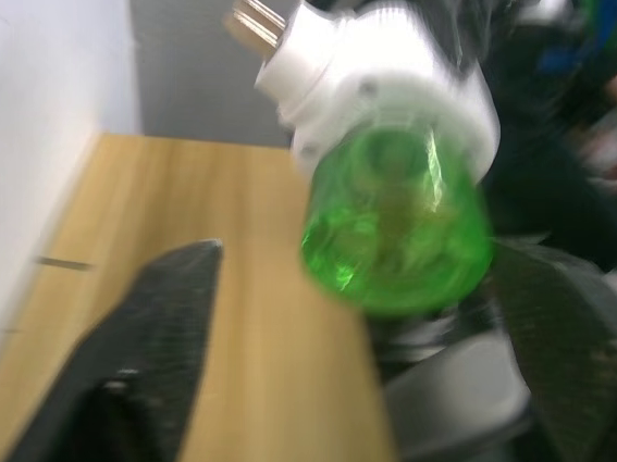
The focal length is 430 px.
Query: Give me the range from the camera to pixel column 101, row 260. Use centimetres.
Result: around 40.8 cm
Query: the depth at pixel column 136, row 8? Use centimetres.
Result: around 61.5 cm
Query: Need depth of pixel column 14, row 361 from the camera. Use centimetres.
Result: around 32.7 cm
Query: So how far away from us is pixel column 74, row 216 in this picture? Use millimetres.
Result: around 442 mm
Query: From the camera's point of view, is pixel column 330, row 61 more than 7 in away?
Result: no
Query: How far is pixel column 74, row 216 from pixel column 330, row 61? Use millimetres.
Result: around 416 mm
